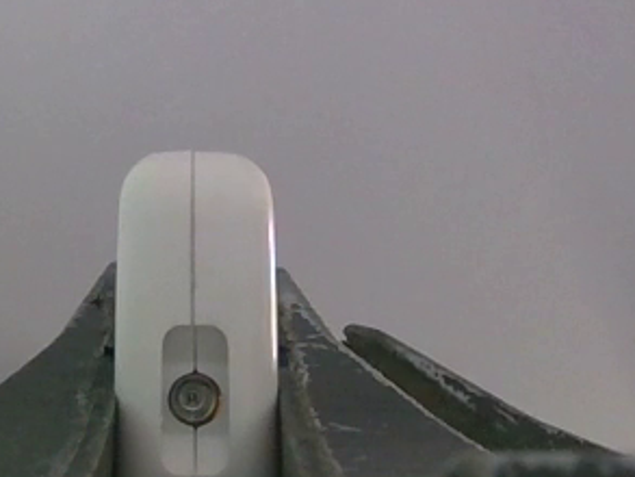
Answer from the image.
1. I need to know: is pixel [180, 397] nearer the camera than pixel [128, 66] is? (Y/N)
Y.
2. Estimate the distance between the camera and pixel [202, 304]. Measure in cm. Roughly is fine. Tell me briefly.
Roughly 10 cm.
3. At what distance from the camera does pixel [131, 137] appear, in cm? Roughly is fine. Tell me briefly.
Approximately 78 cm.
4. Straight-line distance, pixel [345, 259] to pixel [48, 308], in cm? Roughly is fine. Tell me briefly.
28 cm
